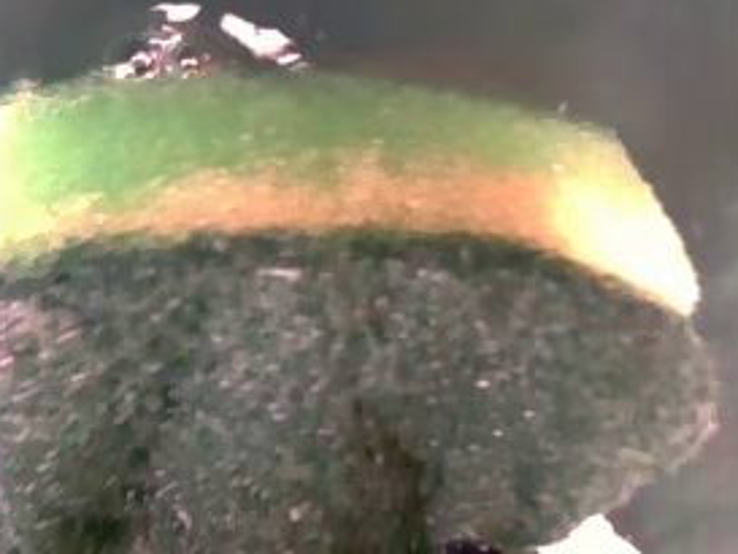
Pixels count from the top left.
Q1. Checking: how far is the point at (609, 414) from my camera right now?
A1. Approximately 7.3 cm

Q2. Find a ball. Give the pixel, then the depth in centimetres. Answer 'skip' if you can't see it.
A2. skip

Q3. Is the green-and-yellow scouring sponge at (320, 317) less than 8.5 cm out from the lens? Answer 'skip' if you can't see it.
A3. Yes

